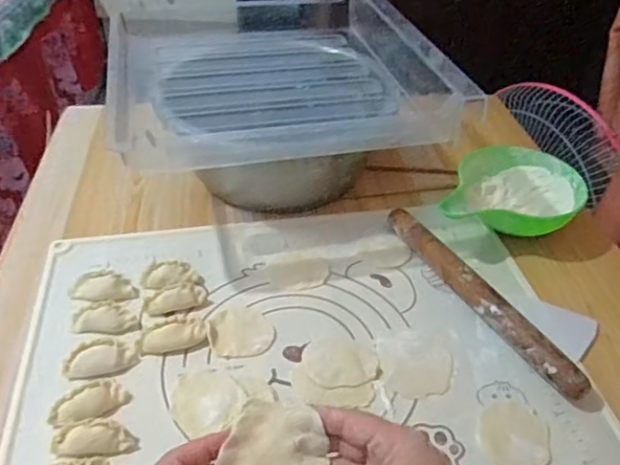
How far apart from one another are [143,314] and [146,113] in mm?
216

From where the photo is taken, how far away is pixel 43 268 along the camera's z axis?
0.62 metres

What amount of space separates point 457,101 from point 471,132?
31.9 cm

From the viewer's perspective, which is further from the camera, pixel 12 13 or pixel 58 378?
pixel 12 13

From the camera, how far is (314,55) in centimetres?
77.7

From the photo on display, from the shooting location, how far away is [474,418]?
0.48m

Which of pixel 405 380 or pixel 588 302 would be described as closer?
pixel 405 380

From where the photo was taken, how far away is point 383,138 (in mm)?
606

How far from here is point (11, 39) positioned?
4.309 ft

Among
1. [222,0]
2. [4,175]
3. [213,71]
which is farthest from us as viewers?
[222,0]

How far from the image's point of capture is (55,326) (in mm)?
556

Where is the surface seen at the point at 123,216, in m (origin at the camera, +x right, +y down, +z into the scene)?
(-0.218, -0.019, 0.688)

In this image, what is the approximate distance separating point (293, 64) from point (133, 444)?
50.2 cm

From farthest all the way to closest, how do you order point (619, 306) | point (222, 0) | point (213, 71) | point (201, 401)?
1. point (222, 0)
2. point (213, 71)
3. point (619, 306)
4. point (201, 401)

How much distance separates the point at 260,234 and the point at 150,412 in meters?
0.25

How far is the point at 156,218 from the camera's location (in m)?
0.69

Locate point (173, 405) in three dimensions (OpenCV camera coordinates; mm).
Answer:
(-115, 146, 492)

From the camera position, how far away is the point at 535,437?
46.6cm

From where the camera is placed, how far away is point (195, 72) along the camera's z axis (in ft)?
2.40

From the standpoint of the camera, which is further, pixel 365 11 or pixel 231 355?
pixel 365 11

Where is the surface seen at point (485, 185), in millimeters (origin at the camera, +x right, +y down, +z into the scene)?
(223, -60, 721)

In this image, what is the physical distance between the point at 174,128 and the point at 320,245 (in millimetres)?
204

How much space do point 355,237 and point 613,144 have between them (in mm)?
513
